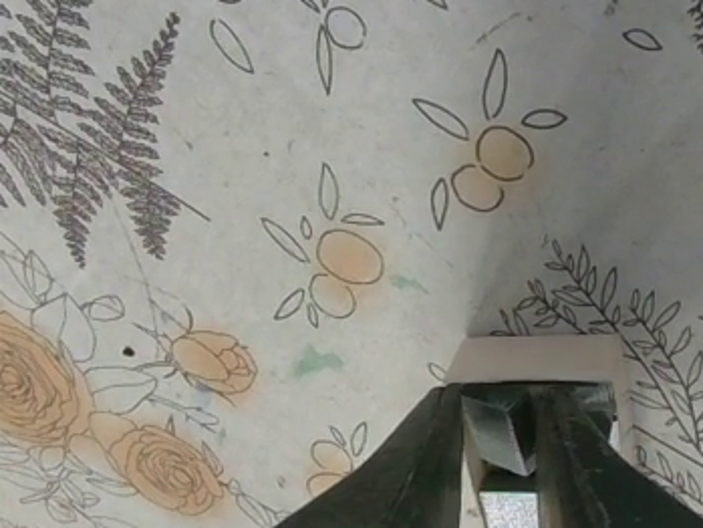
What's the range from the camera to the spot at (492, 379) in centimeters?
14.7
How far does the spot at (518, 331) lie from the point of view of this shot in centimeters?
15.5
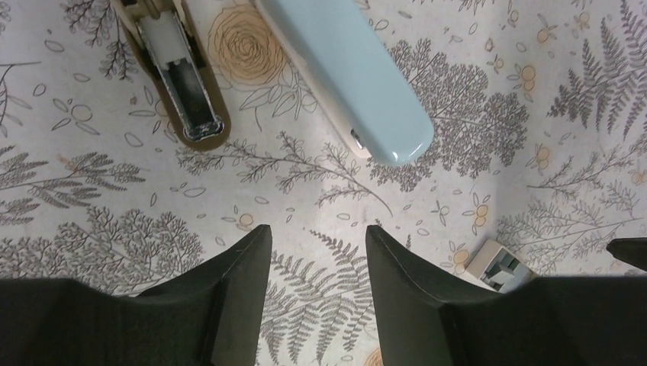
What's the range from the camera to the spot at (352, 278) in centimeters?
21.8
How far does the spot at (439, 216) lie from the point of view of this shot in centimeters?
22.4
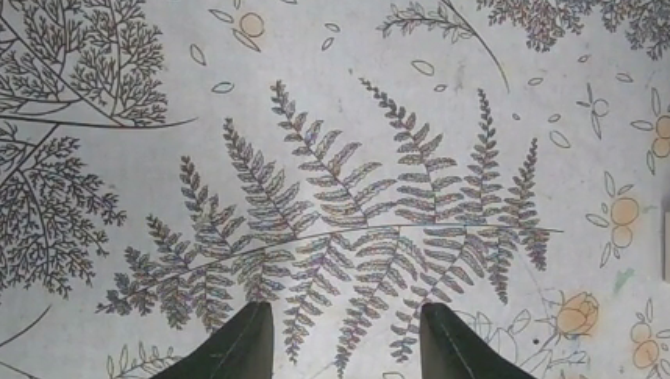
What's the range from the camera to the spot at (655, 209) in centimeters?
26.0
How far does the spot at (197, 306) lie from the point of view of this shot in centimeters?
21.5
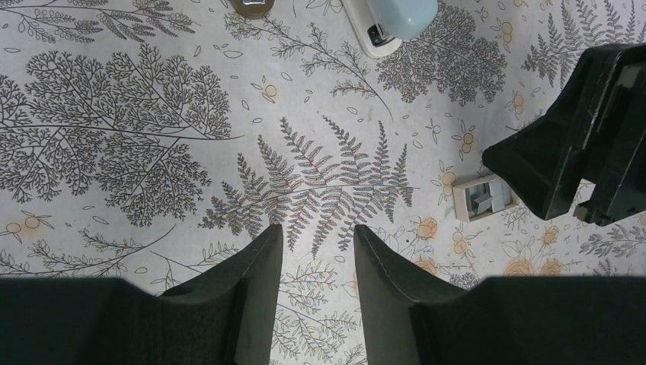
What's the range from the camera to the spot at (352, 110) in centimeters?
23.4
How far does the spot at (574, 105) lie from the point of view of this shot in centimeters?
17.9
